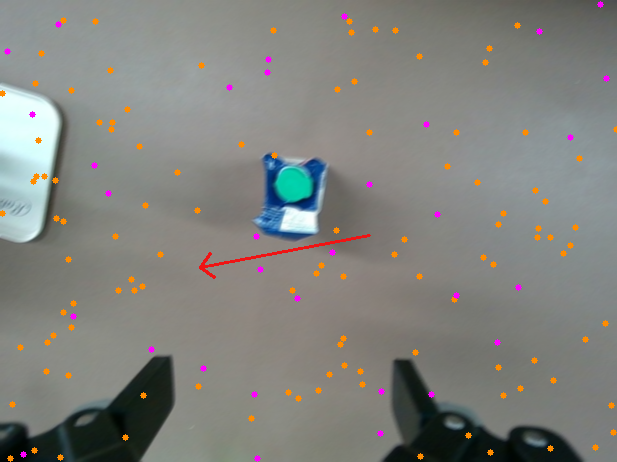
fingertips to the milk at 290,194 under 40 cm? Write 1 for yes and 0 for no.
1
